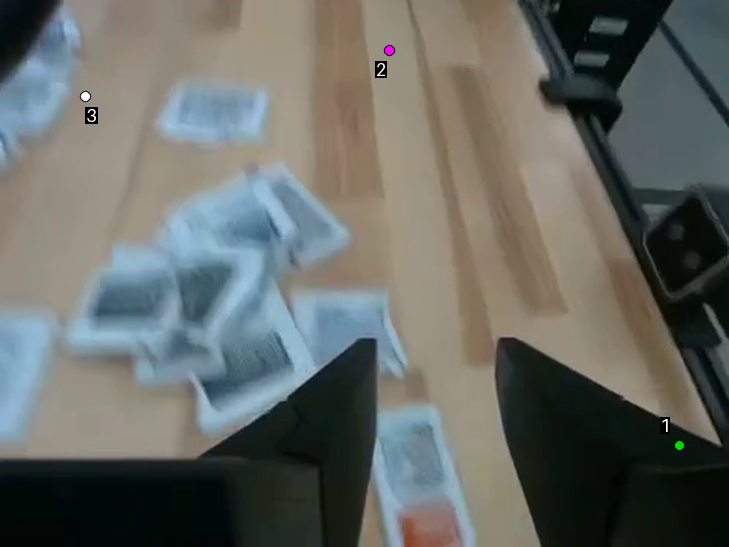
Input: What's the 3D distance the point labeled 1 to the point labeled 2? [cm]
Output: 35.0 centimeters
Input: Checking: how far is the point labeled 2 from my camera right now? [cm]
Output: 35.6 centimeters
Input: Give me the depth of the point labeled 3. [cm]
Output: 28.8 centimeters
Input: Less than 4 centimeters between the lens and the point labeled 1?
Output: no
